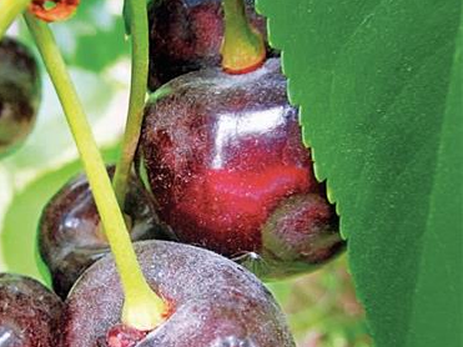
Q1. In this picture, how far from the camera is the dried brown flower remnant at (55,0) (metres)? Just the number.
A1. 0.156

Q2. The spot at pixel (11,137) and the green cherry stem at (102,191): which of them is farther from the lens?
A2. spot at pixel (11,137)

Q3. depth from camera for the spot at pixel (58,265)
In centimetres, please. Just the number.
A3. 19.3

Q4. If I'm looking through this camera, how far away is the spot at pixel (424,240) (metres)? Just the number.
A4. 0.174

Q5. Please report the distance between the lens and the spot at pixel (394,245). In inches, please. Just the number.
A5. 6.8

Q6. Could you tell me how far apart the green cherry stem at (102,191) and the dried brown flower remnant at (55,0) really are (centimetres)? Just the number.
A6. 1.9

